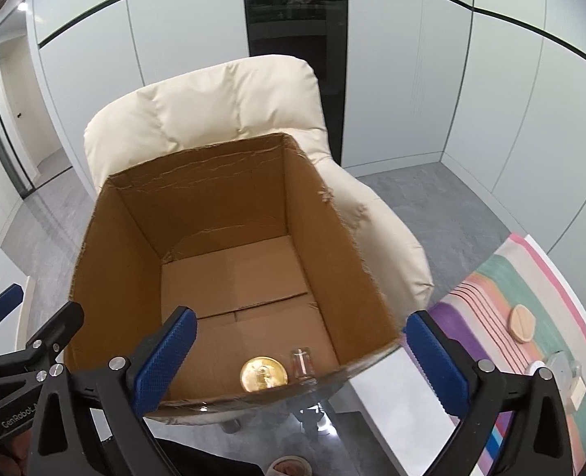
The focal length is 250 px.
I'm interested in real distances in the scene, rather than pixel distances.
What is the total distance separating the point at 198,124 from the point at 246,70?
0.16 metres

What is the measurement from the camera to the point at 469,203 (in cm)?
116.0

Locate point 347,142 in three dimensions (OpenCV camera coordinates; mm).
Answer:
(257, -456, 1127)

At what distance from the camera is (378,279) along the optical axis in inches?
14.96

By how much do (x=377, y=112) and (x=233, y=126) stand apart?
83.7 centimetres

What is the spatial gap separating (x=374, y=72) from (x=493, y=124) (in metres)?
0.71

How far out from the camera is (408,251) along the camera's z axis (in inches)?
13.06

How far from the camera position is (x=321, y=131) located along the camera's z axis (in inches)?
19.68

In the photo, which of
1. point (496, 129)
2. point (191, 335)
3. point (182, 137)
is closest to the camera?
point (191, 335)

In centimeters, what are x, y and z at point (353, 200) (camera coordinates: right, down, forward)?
(10.0, -6.2, 40.6)

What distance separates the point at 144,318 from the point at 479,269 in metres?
0.60

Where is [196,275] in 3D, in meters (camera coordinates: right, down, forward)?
(-0.180, 0.070, 0.441)

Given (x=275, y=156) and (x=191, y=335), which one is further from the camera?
(x=275, y=156)

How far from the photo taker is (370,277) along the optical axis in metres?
0.19

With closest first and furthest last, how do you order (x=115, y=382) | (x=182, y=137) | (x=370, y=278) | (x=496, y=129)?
(x=115, y=382)
(x=370, y=278)
(x=182, y=137)
(x=496, y=129)

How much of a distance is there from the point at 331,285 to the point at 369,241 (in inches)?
4.89

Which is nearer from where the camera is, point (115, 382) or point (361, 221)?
point (115, 382)

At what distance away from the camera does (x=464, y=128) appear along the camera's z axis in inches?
44.08

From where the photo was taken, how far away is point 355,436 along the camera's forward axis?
0.56 metres

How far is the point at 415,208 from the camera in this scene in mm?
1151

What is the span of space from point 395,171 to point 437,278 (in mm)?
714

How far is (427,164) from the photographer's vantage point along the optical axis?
4.576ft
